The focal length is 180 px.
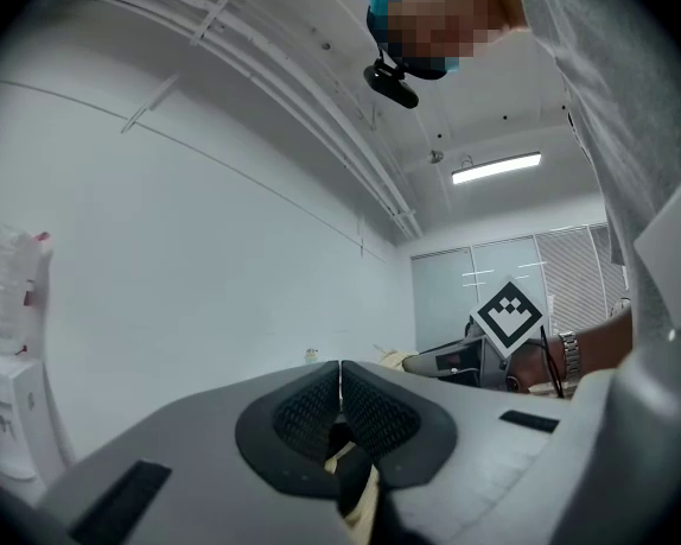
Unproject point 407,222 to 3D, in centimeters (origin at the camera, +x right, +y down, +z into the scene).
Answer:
(113.6, -84.8, 288.2)

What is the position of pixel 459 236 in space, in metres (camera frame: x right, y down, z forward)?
(2.091, -0.630, 2.788)

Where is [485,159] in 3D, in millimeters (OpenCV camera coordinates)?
(2278, -1776, 2085)

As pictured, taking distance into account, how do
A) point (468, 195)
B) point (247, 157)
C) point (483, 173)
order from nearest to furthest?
point (247, 157), point (483, 173), point (468, 195)

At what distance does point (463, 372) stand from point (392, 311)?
2723 millimetres

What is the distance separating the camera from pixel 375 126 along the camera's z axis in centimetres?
178.5

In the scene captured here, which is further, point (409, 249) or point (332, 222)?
point (409, 249)

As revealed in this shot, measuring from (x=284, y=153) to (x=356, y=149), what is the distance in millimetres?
715

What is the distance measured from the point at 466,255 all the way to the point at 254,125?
133.65 inches

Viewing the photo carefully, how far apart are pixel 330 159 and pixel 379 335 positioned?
2447 mm

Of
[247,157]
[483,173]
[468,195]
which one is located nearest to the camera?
[247,157]

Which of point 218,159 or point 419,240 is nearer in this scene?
point 218,159

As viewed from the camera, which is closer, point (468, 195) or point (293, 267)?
point (293, 267)

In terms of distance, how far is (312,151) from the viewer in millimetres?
1865

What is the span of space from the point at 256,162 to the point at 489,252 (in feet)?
11.118

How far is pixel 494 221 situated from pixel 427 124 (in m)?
1.905

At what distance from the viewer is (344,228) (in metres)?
2.111

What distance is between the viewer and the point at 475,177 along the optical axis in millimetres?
1755

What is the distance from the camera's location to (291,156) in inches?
61.92

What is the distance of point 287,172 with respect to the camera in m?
1.504

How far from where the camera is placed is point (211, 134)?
3.070 ft

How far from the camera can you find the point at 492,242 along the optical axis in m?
2.430

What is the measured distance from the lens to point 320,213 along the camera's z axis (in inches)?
70.82
